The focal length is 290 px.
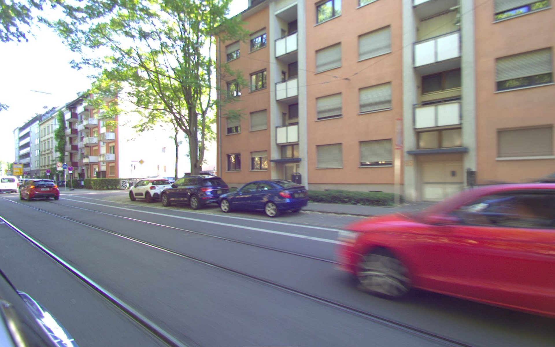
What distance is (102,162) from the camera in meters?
38.6

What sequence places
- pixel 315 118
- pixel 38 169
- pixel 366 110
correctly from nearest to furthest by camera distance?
pixel 366 110 → pixel 315 118 → pixel 38 169

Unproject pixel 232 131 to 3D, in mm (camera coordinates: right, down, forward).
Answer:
(-3288, -3193, 23206)

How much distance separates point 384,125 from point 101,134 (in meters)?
36.9

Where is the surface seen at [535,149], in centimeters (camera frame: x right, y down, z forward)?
(1046, -88, 1150)

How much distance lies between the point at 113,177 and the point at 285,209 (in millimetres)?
35827

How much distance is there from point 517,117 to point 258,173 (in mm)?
14551

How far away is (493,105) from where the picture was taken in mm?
11969

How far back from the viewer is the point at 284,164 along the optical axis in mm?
19558

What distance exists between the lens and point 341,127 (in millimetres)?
16561

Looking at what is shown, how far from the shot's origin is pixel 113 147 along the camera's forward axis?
1635 inches

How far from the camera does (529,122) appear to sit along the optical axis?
11.2 m

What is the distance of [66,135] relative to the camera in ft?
170

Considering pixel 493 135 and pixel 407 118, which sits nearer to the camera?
pixel 493 135

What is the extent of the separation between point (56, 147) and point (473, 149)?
65288 mm

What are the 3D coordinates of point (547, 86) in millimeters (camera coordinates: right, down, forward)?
(10371, -3152, 10928)

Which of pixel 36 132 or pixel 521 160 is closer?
pixel 521 160

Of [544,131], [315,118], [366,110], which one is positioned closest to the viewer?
[544,131]

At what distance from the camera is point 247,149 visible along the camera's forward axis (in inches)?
857

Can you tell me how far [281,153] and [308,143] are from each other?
264cm

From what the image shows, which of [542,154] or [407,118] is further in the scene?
[407,118]

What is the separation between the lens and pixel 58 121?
2153 inches

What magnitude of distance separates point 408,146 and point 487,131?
312 cm
